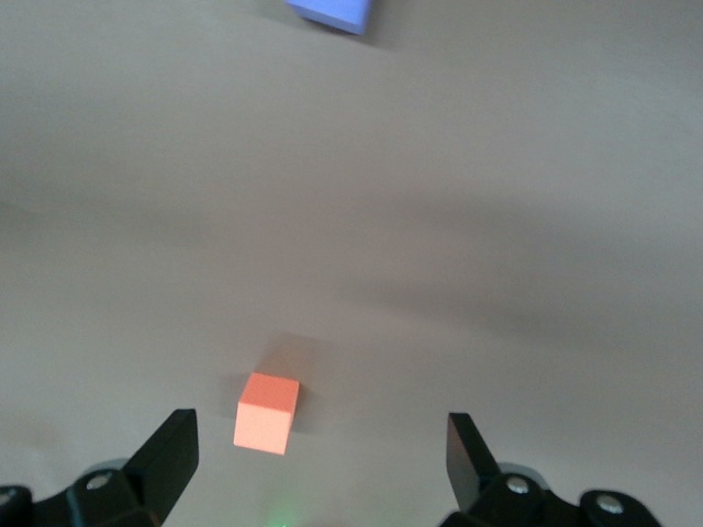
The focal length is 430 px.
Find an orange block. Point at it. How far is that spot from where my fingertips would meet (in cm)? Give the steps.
Where the fingertips would meet: pixel (326, 419), depth ~ 16.4 cm
Orange block: pixel (267, 411), depth ~ 47.5 cm
Ahead = object depth - fingertip depth = 47.5 - 16.4 = 31.1 cm
Right of the fingertips ~ -8.6 cm
Down from the fingertips ~ 10.4 cm
Straight-line distance = sqrt(ahead**2 + right**2 + down**2) = sqrt(31.1**2 + (-8.6)**2 + 10.4**2) = 33.9 cm
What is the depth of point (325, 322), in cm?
49.5
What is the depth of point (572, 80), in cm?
39.0
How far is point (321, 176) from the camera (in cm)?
43.2
